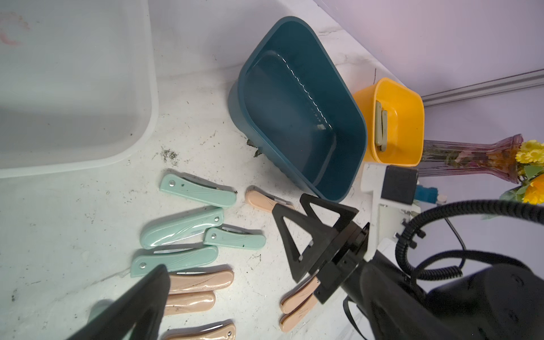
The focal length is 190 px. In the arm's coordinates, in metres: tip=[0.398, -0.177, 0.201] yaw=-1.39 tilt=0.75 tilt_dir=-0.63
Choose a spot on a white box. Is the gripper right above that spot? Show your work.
White box: pixel (74, 88)
Going straight down, the gripper lands at: (189, 213)
Error right in the image ≈ -0.106 m
Error up in the image ≈ 0.124 m
Image right, in the arm's axes = (cos(yaw), sin(yaw)) = (cos(-1.39), sin(-1.39)) = (0.180, -0.984)
Image up, in the arm's axes = (-sin(yaw), cos(yaw)) = (0.984, 0.180)
Move = error right × image right + error up × image up = -0.106 × (0.180, -0.984) + 0.124 × (0.984, 0.180) = (0.103, 0.127) m
Goal = tip + move = (0.398, -0.177) + (0.103, 0.127) = (0.501, -0.050) m
Length of the move = √(0.103² + 0.127²) = 0.164 m
Lined up (within 0.02 m)? 0.164 ≥ 0.02, so no
